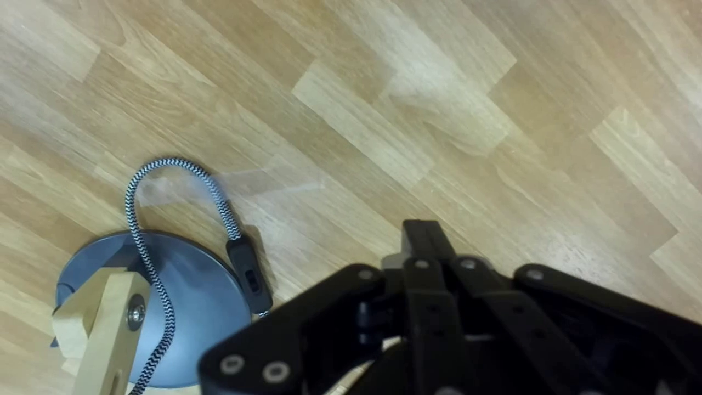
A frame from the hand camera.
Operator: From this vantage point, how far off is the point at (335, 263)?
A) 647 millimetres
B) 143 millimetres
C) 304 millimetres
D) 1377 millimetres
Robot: C
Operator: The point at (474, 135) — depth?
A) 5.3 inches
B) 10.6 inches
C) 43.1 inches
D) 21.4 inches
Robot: B
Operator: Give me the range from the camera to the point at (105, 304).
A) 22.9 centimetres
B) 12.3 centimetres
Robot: A
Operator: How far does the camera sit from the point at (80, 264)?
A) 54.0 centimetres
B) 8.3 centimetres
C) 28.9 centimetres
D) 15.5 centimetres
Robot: C
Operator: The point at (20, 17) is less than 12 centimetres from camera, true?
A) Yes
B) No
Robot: B
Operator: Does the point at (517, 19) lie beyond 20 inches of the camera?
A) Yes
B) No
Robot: B
